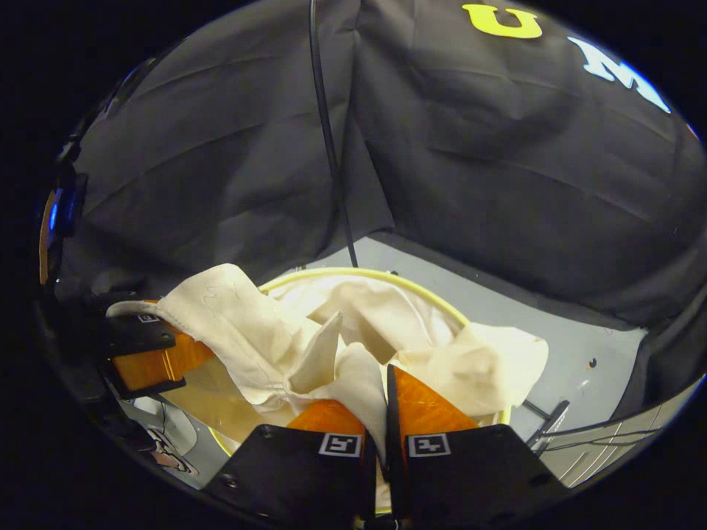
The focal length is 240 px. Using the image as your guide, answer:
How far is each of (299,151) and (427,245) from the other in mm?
715

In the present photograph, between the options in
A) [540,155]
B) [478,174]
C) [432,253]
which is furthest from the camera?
[432,253]

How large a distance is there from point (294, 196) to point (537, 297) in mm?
1125

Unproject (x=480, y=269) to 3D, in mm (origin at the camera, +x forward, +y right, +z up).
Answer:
(891, 530, -17)

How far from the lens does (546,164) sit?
0.48 m

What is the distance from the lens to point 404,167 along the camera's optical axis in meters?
0.82

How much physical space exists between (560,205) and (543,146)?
0.23 m

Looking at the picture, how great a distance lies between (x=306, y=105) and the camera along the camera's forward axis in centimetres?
74.5

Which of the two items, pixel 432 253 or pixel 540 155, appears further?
pixel 432 253

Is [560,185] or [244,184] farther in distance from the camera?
[244,184]

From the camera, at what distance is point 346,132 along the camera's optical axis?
809mm

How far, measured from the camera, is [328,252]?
1093mm

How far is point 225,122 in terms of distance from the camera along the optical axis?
0.70 m

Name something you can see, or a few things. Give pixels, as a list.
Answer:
- garment (350, 331)
- metal bar (546, 426)

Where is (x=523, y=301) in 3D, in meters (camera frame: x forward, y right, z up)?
(0.750, 0.668, -0.163)

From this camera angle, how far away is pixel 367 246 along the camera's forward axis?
108.0cm

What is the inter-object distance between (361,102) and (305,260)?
819 mm

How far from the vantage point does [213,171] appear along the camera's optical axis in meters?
0.79
